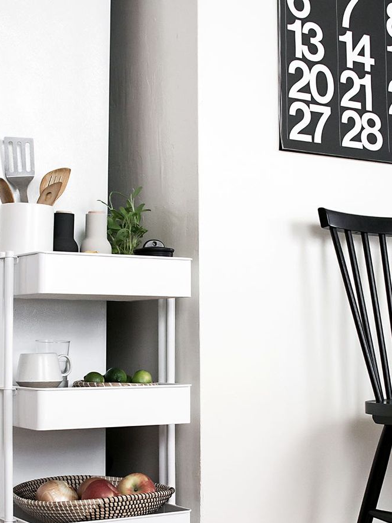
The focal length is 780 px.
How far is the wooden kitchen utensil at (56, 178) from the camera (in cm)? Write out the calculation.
Endpoints: (40, 181), (68, 180)
Physical size ~ 7.3 cm
Size in pixels = sqrt((68 - 40)**2 + (181 - 180)**2) = 28 px
Distance from the camera = focal length * physical size / size in pixels = 780 * 7.3 / 28 = 203.4 cm
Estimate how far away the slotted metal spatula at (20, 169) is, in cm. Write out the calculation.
Endpoints: (18, 137), (20, 202)
Physical size ~ 17.2 cm
Size in pixels = sqrt((20 - 18)**2 + (202 - 137)**2) = 65 px
Distance from the camera = focal length * physical size / size in pixels = 780 * 17.2 / 65 = 206.4 cm
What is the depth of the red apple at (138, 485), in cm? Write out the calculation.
Endpoints: (116, 487), (154, 484)
Physical size ~ 9.2 cm
Size in pixels = sqrt((154 - 116)**2 + (487 - 484)**2) = 38 px
Distance from the camera = focal length * physical size / size in pixels = 780 * 9.2 / 38 = 188.8 cm
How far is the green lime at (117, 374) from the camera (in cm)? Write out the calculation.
Endpoints: (104, 376), (127, 376)
Physical size ~ 5.9 cm
Size in pixels = 127 - 104 = 23 px
Distance from the camera = focal length * physical size / size in pixels = 780 * 5.9 / 23 = 200.1 cm
